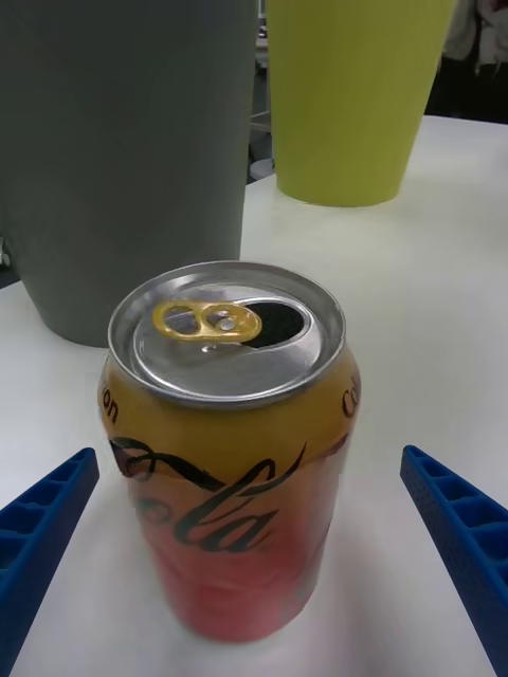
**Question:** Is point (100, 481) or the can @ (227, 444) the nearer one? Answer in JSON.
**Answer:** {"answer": "can @ (227, 444)"}

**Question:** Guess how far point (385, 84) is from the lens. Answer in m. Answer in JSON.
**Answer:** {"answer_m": 0.395}

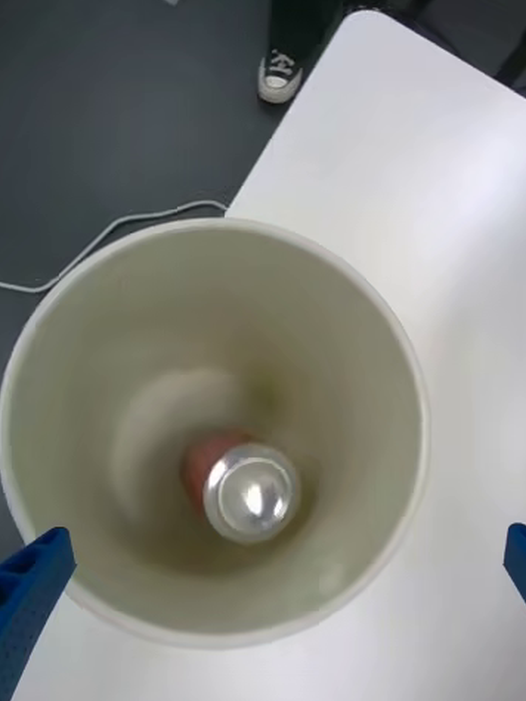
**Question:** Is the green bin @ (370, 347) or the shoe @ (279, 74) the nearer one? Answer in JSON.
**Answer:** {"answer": "green bin"}

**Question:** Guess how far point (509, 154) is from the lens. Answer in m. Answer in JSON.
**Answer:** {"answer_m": 0.659}

